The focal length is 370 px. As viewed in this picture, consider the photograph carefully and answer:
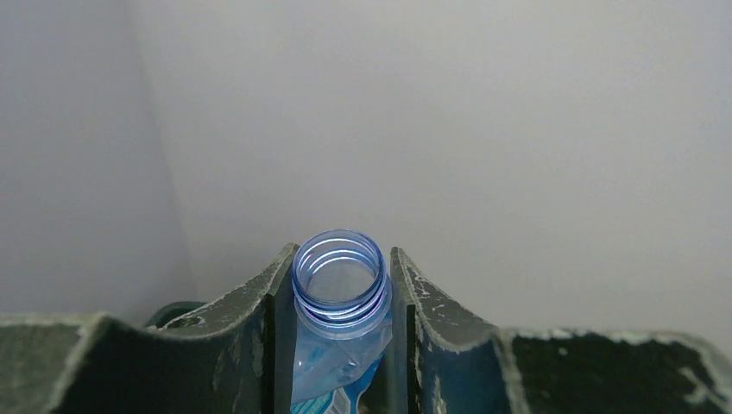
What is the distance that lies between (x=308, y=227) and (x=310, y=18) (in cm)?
25.4

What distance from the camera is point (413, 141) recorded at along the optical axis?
440 millimetres

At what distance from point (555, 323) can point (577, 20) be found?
0.37 m

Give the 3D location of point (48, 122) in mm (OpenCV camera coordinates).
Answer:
(-305, -83, 355)

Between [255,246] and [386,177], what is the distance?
0.21 metres

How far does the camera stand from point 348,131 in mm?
447

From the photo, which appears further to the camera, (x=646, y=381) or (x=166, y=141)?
(x=166, y=141)

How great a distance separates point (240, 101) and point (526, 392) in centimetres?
47.7

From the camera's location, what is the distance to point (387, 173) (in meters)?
0.46

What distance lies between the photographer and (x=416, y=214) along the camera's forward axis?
0.47 metres

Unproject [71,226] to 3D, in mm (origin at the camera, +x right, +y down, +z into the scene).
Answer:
(-300, 17, 377)

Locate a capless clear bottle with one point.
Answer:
(338, 289)

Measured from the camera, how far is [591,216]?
44.0 centimetres

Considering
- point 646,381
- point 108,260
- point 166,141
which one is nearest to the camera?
point 646,381

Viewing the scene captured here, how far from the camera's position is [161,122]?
471 mm

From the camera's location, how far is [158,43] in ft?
1.45

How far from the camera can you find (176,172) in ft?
1.64
